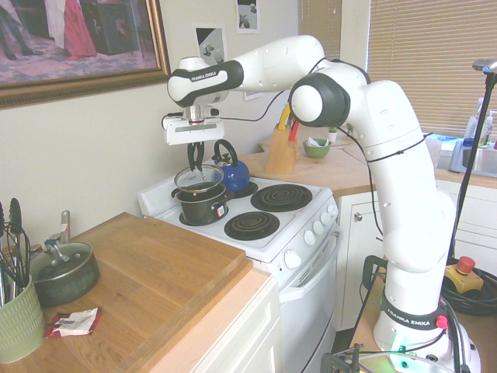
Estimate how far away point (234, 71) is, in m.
0.705
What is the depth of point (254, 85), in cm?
72.2
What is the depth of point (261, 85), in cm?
71.6
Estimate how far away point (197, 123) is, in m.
0.973
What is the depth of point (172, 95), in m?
0.824
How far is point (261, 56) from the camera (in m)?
0.688
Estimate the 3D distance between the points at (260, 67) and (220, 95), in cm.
21.9
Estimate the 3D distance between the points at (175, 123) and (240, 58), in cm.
33.4
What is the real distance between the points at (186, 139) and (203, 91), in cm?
25.0
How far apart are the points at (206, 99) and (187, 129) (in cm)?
15.6
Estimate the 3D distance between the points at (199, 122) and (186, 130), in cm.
4.8
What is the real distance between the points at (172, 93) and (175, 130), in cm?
16.2
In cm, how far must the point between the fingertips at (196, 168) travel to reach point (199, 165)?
1.8
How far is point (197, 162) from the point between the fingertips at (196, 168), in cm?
2.4
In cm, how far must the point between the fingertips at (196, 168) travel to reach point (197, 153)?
5.5
